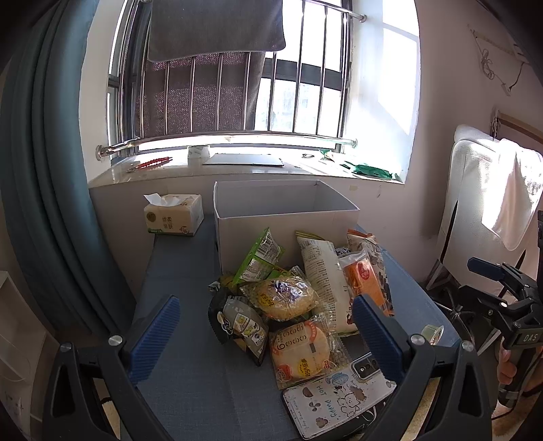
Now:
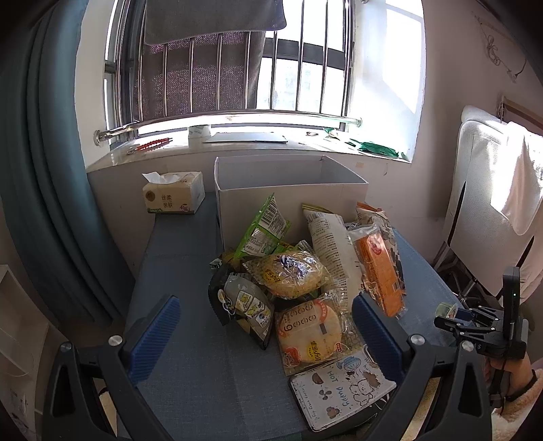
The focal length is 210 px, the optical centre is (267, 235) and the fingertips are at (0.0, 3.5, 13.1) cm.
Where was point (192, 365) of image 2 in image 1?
[193, 379]
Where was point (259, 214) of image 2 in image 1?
[256, 246]
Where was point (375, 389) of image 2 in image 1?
[361, 402]
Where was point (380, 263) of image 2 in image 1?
[367, 287]
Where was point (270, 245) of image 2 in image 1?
[265, 271]
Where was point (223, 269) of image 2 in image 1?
[222, 293]
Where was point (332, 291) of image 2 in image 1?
[321, 313]
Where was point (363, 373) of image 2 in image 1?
[350, 388]
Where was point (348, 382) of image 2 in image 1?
[335, 395]
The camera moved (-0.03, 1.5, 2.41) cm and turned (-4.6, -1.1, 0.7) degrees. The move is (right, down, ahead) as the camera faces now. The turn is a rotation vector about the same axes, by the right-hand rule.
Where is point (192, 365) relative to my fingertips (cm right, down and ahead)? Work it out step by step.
Match in image 1: (193, 379)
Lens distortion: too large to triangulate
Estimated depth ≈ 19.7 cm
Right of the camera ≈ -8.6 cm
Down from the camera ≈ 15.1 cm
From the fingertips = (right, down, depth) − fingertips = (-8.6, 15.1, 19.7) − (0.0, 3.5, 13.1) = (-8.6, 11.6, 6.6) cm
Would the fingertips close on that exact spot? no
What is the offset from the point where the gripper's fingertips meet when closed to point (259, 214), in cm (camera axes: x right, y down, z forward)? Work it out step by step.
Match in image 1: (256, 246)
Lens distortion: small
Without the rotation = (256, 246) rotated by (4.6, 1.1, -0.7) degrees = (260, 229)
Disparity in y = 229 − 214 = 15 px
Pixels from centre = 229 − 235 = -6 px
Depth = (focal length × move down − pixels from centre × move ahead) ÷ disparity = (210 × 1.5 − (-6) × 2.41) ÷ 15 = (315 − (-14.46)) ÷ 15 = 329.46 ÷ 15 = 22.0 cm
Right of the camera = (x − centre x) × depth ÷ focal length = (259 − 267) × 22.0 ÷ 210 = -0.8 cm
Down from the camera = (y − centre y) × depth ÷ focal length = (214 − 235) × 22.0 ÷ 210 = -2.2 cm
From the fingertips = (right, down, depth) − fingertips = (-0.8, -2.2, 22.0) − (0.0, 3.5, 13.1) = (-0.8, -5.7, 8.9) cm
Would the fingertips close on that exact spot? no
